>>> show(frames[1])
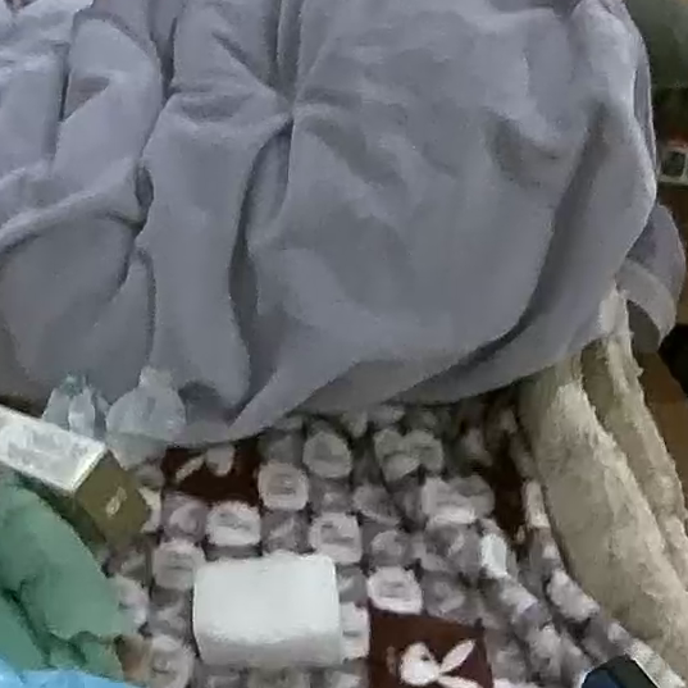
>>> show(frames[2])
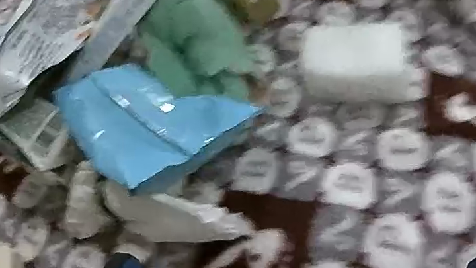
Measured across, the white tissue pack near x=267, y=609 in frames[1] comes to 0.06 metres.
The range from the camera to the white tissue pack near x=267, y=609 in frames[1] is 0.30 metres.
